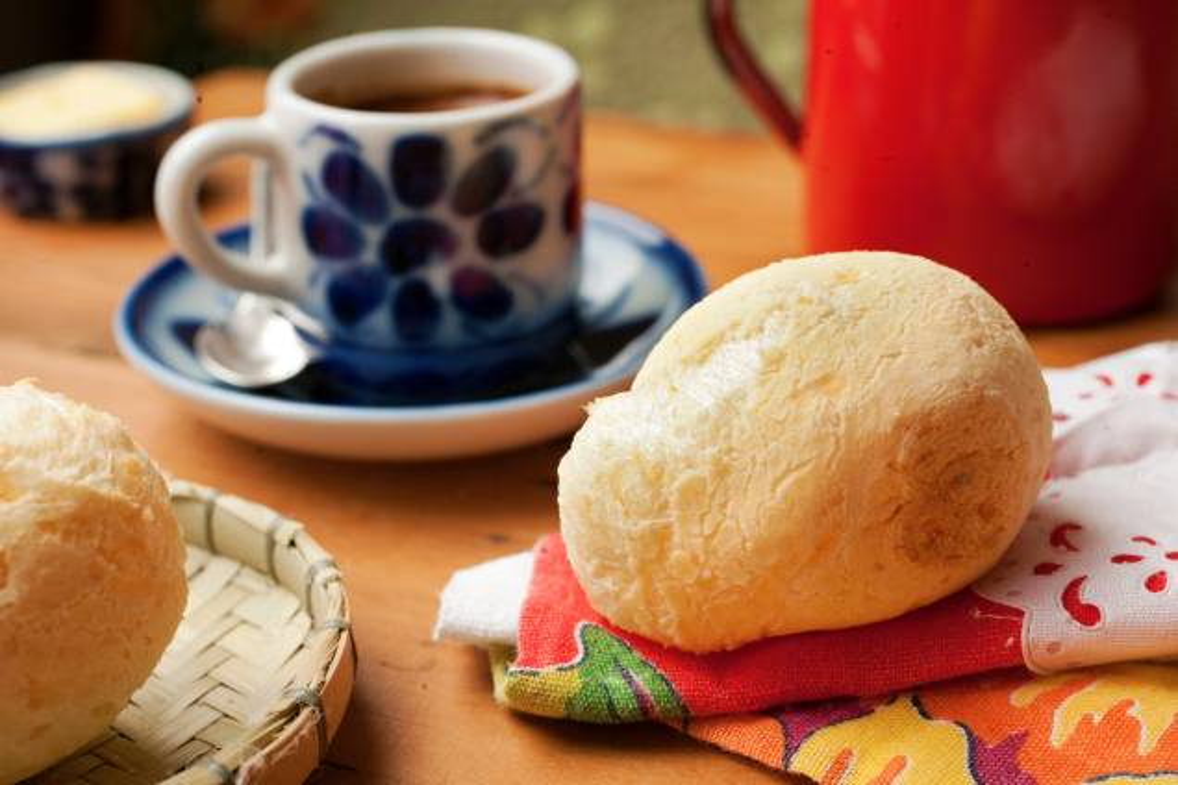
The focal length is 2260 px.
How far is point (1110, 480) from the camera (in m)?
0.379
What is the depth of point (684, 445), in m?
0.349
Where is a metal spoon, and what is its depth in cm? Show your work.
Pixel: (252, 345)
Edges: (193, 343), (315, 350)
Span in pixels = √((315 − 193)² + (350 − 343)²) = 122 px
True span ≈ 2.5 cm
Depth = focal length × true span / span in pixels = 2260 × 2.5 / 122 = 46.3 cm
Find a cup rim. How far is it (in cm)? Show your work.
Pixel: (412, 39)
Edges: (267, 84), (575, 69)
Span in pixels = √((575 − 267)² + (84 − 69)²) = 308 px
True span ≈ 6.4 cm
Depth = focal length × true span / span in pixels = 2260 × 6.4 / 308 = 47.0 cm
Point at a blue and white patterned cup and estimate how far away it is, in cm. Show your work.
Pixel: (404, 195)
Edges: (156, 199), (578, 191)
Span in pixels = √((578 − 156)² + (199 − 191)²) = 422 px
True span ≈ 8.4 cm
Depth = focal length × true span / span in pixels = 2260 × 8.4 / 422 = 45.0 cm
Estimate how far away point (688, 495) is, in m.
0.348
